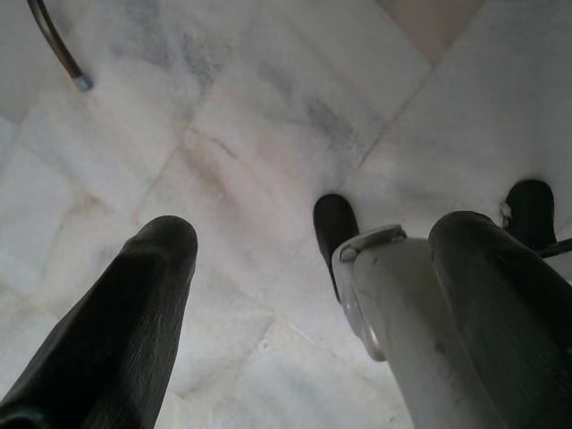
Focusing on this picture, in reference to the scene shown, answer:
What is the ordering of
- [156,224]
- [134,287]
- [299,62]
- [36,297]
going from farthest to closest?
1. [36,297]
2. [299,62]
3. [156,224]
4. [134,287]

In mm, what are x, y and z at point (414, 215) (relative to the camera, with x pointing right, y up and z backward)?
(198, -2, -567)

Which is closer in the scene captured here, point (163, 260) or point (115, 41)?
point (163, 260)

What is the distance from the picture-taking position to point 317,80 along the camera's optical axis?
558 millimetres

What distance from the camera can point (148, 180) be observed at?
60.0 centimetres

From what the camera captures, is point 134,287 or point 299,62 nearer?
point 134,287

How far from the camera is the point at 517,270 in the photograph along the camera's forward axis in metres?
0.071

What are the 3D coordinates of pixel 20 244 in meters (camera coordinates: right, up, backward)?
(-0.473, -0.052, -0.637)

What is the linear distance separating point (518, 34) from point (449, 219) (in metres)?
0.582

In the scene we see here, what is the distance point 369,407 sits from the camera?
60.8 centimetres

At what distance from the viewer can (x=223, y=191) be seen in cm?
59.1

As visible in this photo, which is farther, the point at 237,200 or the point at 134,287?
the point at 237,200

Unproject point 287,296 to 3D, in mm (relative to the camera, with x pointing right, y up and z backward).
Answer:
(-1, -135, -601)

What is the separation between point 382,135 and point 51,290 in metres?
0.626

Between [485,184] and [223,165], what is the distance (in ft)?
1.340

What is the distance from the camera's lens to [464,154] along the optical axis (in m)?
0.549

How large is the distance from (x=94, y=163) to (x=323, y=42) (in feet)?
1.384

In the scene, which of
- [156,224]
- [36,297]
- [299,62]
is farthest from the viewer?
[36,297]

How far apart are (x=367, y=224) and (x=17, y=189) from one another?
0.601m

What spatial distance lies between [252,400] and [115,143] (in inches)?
19.50

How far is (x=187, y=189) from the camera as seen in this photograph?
0.596 m

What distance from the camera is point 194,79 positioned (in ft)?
1.881

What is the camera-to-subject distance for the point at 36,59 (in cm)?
58.9
